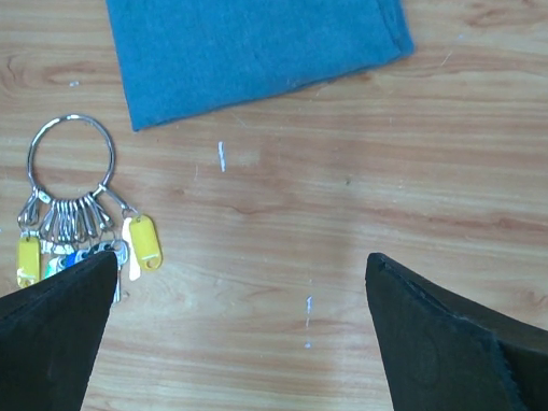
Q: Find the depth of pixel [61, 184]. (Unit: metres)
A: approx. 0.369 m
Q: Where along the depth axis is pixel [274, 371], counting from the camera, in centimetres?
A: approx. 33.9 cm
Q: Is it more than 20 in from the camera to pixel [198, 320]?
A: no
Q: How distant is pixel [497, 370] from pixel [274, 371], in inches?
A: approx. 11.5 in
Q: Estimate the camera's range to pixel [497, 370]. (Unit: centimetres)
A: approx. 7.0 cm
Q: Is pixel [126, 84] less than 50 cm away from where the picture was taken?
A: yes
